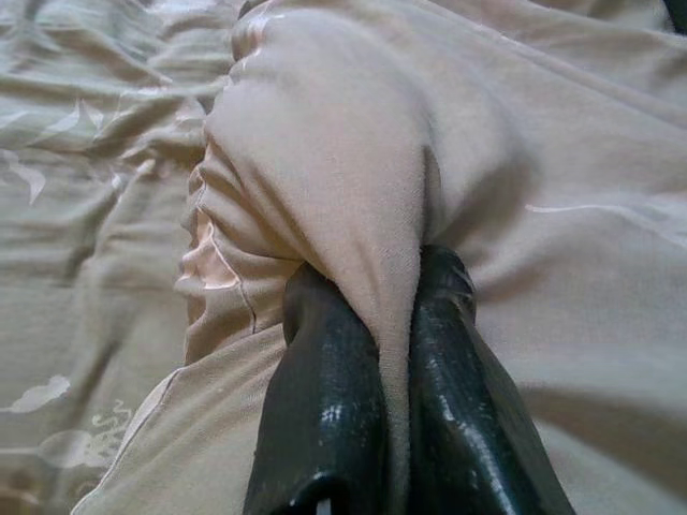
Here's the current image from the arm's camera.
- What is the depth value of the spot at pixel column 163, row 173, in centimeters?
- From the viewpoint of this photo, the spot at pixel column 163, row 173 is 35.8 cm away.
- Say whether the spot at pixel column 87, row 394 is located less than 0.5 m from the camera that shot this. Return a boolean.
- true
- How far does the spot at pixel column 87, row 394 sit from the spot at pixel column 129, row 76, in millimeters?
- The direct distance between the spot at pixel column 129, row 76 and the spot at pixel column 87, row 394 works out to 276 mm.
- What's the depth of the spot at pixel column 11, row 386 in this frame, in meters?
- Seen from the camera, the spot at pixel column 11, row 386 lies at a depth of 0.273 m.
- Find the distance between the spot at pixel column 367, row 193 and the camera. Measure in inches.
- The spot at pixel column 367, row 193 has a depth from the camera of 3.2 in.
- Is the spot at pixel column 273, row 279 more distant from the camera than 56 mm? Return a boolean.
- true
